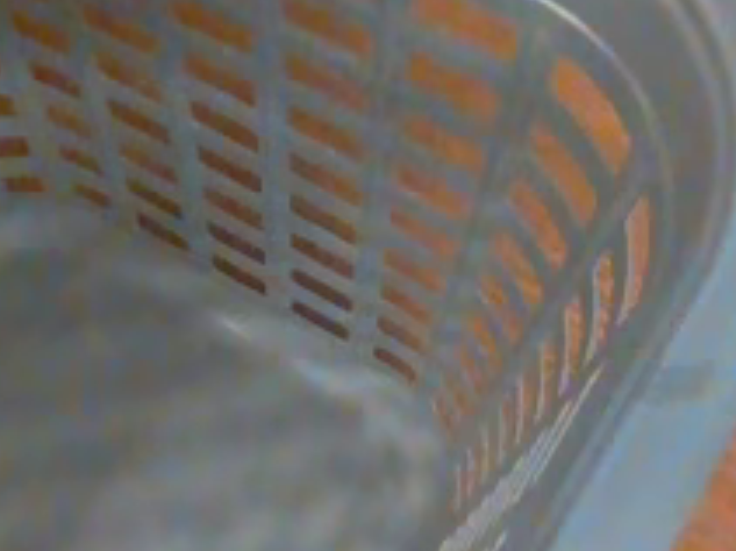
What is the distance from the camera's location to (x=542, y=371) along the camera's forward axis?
291 millimetres

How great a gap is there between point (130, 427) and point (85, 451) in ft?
0.064

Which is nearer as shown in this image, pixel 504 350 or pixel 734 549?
pixel 504 350

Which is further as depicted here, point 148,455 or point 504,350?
point 148,455

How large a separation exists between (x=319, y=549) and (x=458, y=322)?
0.358 ft

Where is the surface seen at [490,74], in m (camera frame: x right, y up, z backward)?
(0.028, 0.045, -0.264)

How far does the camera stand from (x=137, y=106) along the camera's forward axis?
0.376 m

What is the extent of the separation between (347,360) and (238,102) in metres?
0.131

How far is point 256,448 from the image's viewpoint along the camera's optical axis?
0.429 m

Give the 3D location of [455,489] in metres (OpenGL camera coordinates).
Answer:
(0.031, -0.078, -0.406)

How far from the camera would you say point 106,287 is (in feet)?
1.501

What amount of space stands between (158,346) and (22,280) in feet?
0.211

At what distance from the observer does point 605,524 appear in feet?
0.523

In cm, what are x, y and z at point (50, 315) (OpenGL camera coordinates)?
(-12.8, -1.7, -45.3)

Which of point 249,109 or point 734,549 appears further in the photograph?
point 734,549

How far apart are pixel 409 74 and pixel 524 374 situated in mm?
86

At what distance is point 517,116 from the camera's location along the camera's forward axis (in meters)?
0.267

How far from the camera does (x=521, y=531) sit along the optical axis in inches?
6.48

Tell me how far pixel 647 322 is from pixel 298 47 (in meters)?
0.153

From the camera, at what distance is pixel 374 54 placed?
0.286 metres

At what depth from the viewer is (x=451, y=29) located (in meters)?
0.284
